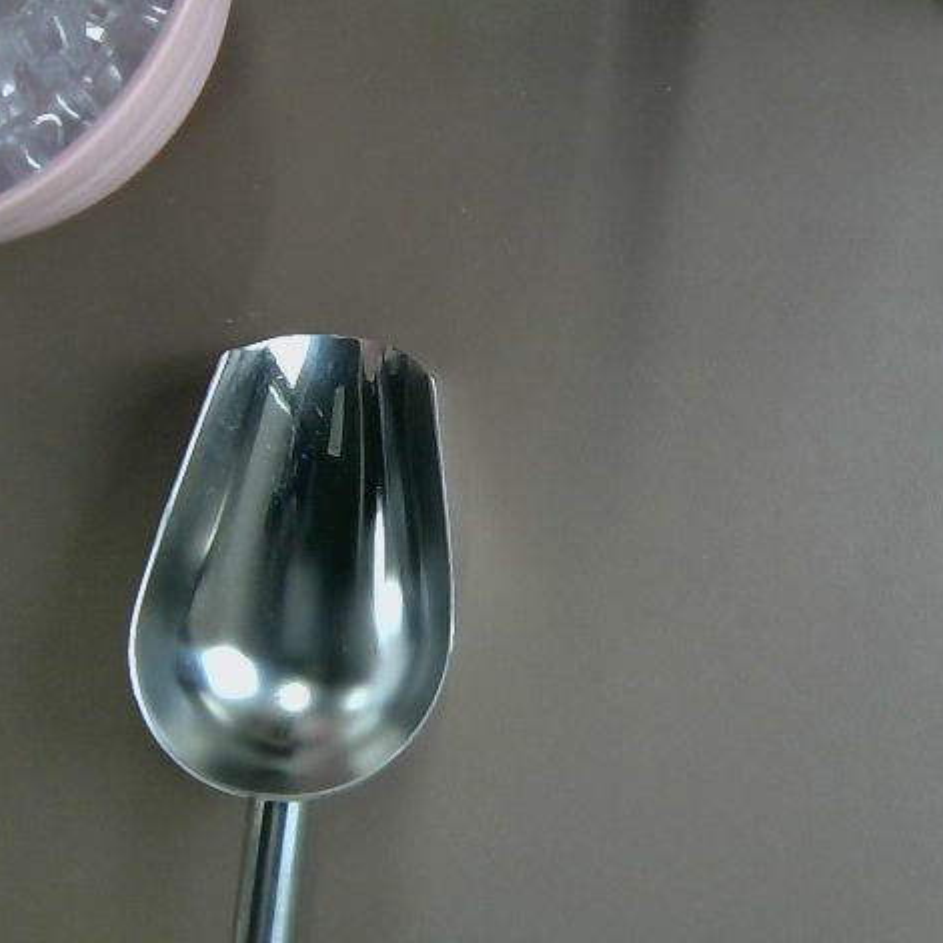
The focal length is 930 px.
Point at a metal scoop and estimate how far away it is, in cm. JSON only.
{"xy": [289, 651], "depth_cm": 29.9}
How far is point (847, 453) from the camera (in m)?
0.330
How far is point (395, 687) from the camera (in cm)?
29.6
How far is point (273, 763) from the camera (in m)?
0.286
